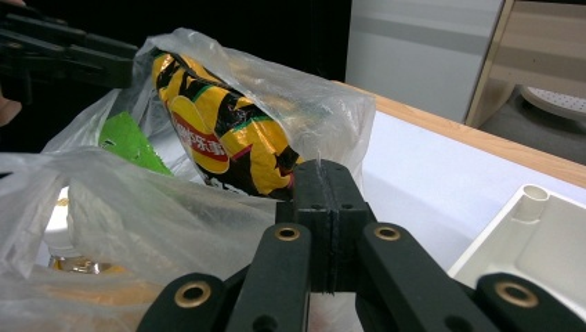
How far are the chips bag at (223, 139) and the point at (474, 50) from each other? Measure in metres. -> Close to 1.405m.
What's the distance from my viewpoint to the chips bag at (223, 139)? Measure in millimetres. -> Roughly 168mm from the viewpoint.
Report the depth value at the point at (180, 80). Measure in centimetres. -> Depth: 19.1cm.
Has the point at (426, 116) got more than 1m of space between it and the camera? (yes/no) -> No.
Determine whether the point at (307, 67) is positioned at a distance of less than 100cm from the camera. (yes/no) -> No.
